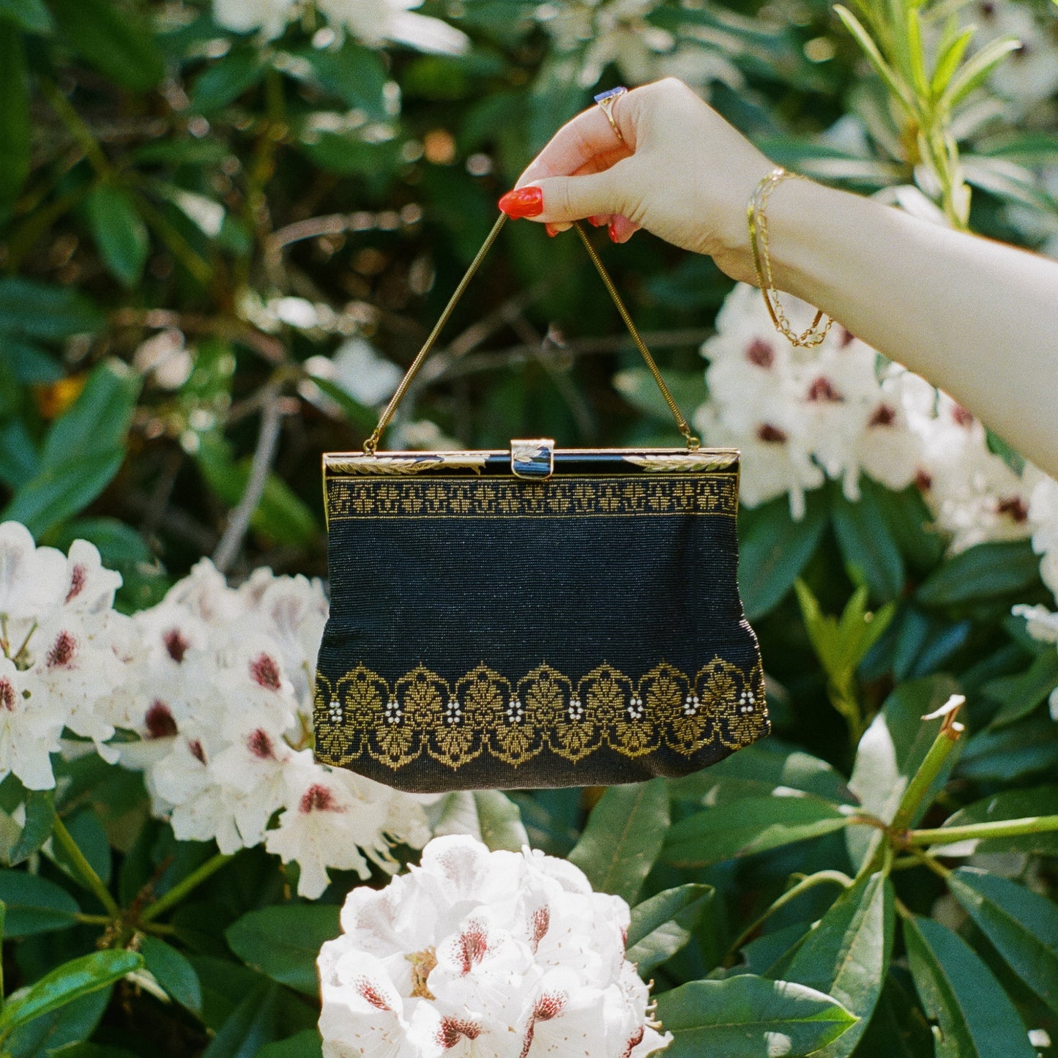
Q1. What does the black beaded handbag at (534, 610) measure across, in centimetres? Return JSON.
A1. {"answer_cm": 18.7}

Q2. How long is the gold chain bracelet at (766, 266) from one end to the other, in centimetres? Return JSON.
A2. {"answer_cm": 7.6}

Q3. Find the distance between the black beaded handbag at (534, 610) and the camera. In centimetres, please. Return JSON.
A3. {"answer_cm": 70.4}

